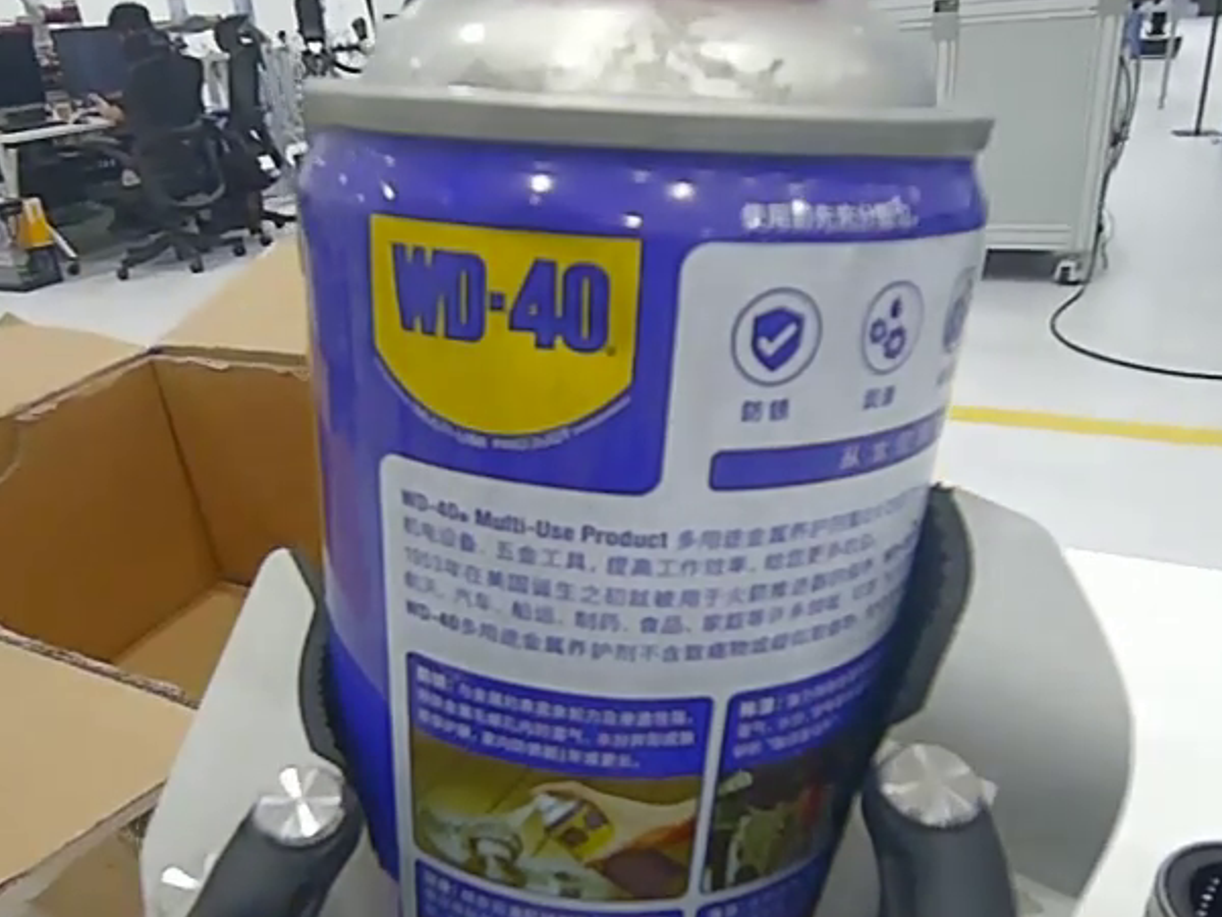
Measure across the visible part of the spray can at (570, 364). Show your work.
Physical span ≈ 5.5 cm
Edge pixels: (312, 352), (951, 384)
Span in the image = √((951 − 312)² + (384 − 352)²) = 640 px
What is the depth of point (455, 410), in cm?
7.5
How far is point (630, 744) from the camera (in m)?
0.084
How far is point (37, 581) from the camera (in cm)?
50.2
